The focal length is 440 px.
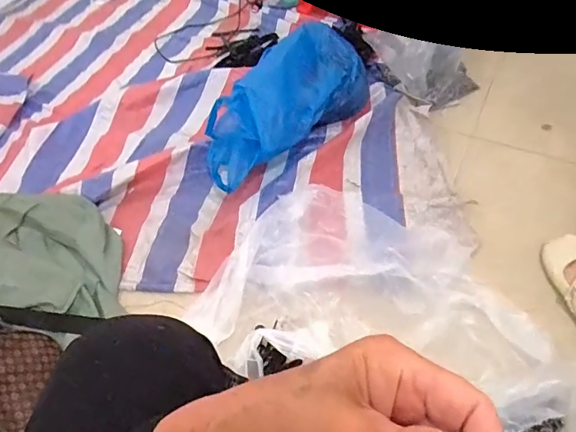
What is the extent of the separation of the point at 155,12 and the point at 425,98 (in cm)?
100.7

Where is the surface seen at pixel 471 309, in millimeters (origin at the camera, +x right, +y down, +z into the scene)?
(323, 164, 772)

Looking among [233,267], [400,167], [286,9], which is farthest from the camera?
[286,9]

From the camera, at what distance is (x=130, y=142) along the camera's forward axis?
43.86 inches

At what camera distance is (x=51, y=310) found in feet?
2.604

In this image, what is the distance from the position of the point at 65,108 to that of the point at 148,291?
0.716 m

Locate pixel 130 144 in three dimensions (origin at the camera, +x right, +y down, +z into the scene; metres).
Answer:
(-0.399, -0.179, 1.110)

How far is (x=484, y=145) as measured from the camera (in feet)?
3.432

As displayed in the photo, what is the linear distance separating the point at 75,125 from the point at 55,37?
54.5 cm

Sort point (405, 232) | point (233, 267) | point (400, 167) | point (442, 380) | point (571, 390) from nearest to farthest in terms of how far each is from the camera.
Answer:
1. point (442, 380)
2. point (571, 390)
3. point (233, 267)
4. point (405, 232)
5. point (400, 167)

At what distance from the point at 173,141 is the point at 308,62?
0.381 meters

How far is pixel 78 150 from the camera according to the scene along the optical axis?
113.1 cm

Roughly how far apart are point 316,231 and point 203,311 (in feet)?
0.896

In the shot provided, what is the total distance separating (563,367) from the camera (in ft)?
2.055

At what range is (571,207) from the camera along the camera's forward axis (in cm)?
90.9

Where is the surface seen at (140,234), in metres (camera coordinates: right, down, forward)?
(-0.322, 0.039, 0.956)

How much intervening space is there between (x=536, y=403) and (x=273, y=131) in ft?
2.270

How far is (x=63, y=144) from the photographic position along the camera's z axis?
112.3cm

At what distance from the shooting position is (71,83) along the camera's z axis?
1.327m

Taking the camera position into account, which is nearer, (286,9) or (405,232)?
(405,232)

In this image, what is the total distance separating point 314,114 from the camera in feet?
3.319

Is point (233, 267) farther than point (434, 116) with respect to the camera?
No

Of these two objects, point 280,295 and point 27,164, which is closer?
point 280,295
